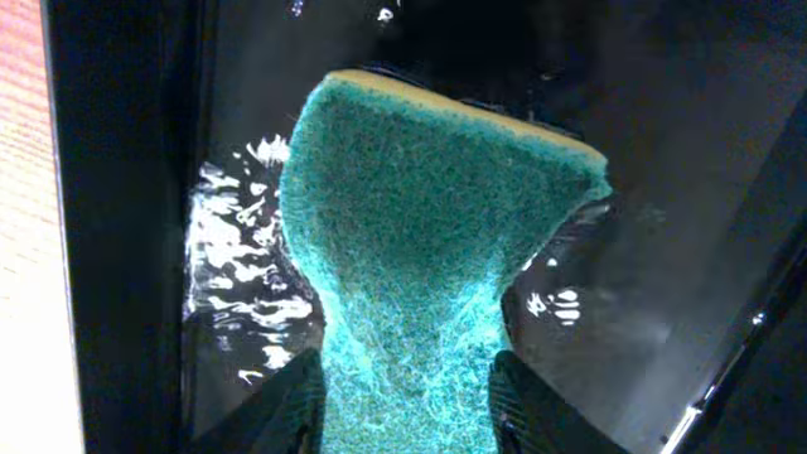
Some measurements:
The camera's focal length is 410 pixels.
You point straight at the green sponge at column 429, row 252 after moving 1 cm right and 3 cm up.
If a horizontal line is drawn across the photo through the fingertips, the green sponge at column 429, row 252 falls above it.
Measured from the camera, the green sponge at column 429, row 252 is 9 cm away.
